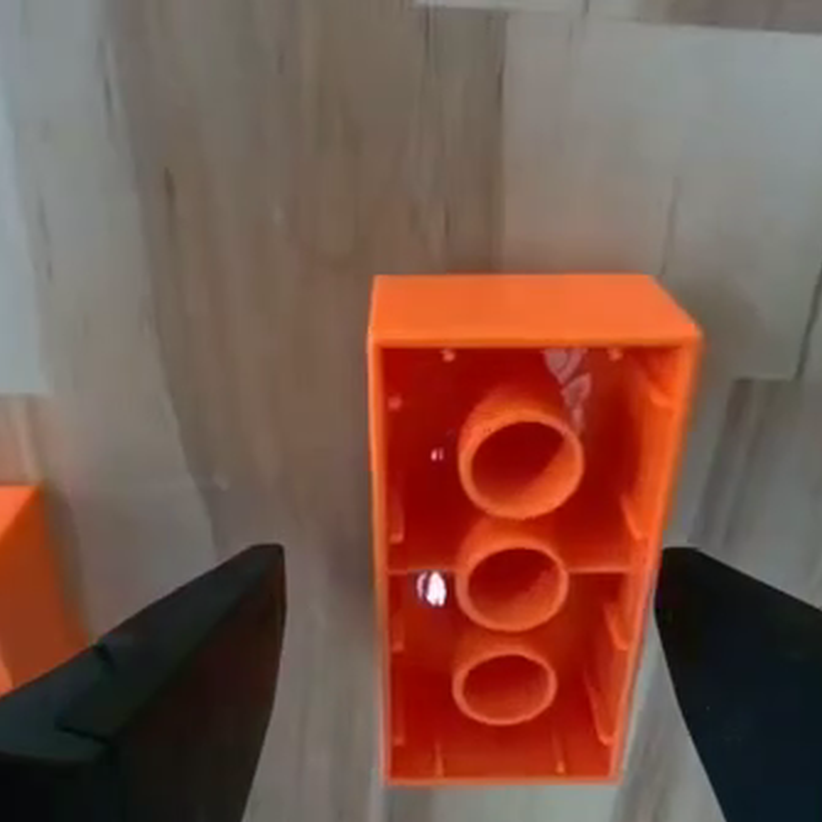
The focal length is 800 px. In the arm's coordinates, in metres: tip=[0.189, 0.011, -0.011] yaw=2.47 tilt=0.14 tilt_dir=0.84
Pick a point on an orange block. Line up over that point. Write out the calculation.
Orange block: at (528, 565)
Spot straight below the gripper: (486, 587)
Gap right in the picture ~ 0.004 m
Gap up in the picture ~ 0.013 m
Picture right, in the arm's axes = (cos(yaw), sin(yaw)) = (cos(2.47), sin(2.47)) = (-0.783, 0.622)
Picture up, in the arm's axes = (-sin(yaw), cos(yaw)) = (-0.622, -0.783)
Move = gap right * picture right + gap up * picture up = 0.004 * (-0.783, 0.622) + 0.013 * (-0.622, -0.783) = (-0.011, -0.008) m
Target = tip + move = (0.189, 0.011) + (-0.011, -0.008) = (0.178, 0.003) m
Length of the move = sqrt((-0.011)**2 + (-0.008)**2) = 0.014 m
Already lined up (within 0.02 m)? 0.014 < 0.02, so yes
